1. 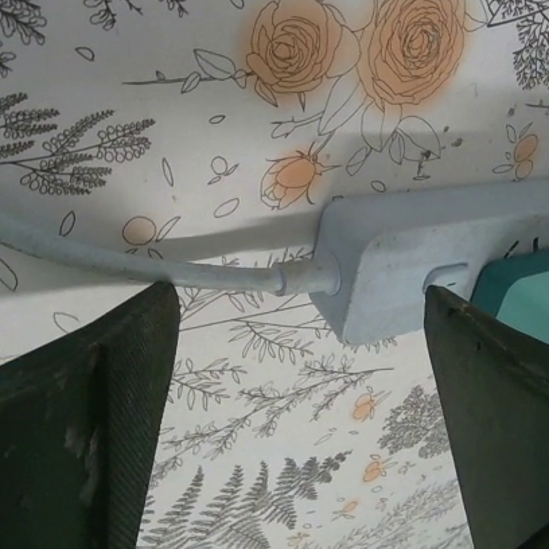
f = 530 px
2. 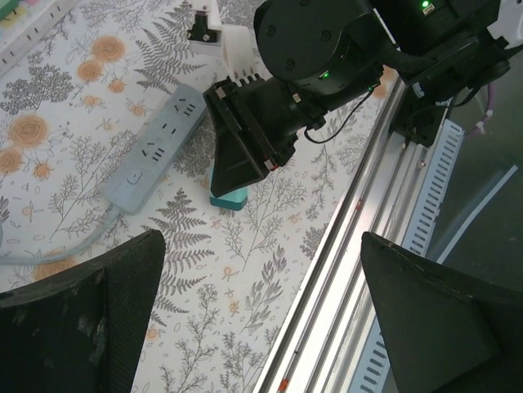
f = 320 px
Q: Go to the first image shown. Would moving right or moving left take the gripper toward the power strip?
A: right
